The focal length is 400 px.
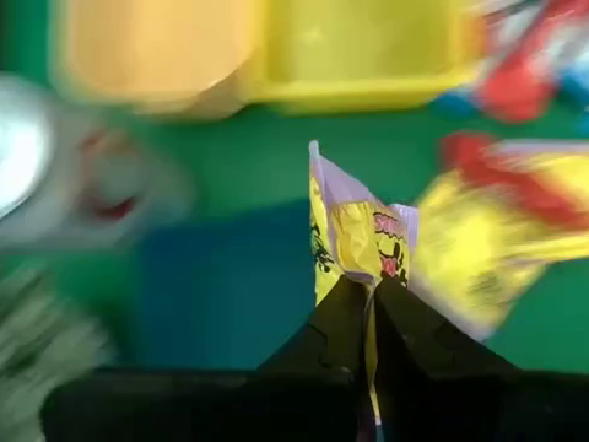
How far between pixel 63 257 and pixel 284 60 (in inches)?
7.77

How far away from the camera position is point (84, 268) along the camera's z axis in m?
0.270

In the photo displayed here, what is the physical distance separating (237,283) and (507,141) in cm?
18.6

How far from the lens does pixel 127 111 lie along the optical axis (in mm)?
278

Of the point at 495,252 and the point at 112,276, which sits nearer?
the point at 495,252

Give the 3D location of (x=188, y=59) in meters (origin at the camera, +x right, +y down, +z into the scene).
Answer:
(-0.071, -0.109, 0.273)

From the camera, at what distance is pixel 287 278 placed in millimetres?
244

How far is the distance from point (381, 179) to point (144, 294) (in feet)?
0.541

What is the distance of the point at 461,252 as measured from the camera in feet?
0.727

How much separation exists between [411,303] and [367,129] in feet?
0.608

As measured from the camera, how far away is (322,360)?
6.1 centimetres

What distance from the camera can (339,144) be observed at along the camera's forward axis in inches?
9.92

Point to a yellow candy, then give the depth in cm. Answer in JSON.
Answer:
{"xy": [355, 236], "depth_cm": 10.2}

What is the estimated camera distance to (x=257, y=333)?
0.798 ft

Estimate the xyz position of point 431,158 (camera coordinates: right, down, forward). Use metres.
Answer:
(0.084, -0.038, 0.241)

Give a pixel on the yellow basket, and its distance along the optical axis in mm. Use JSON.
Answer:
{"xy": [360, 49], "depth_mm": 255}

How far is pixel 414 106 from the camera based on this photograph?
24.5 cm

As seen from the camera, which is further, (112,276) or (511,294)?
(112,276)
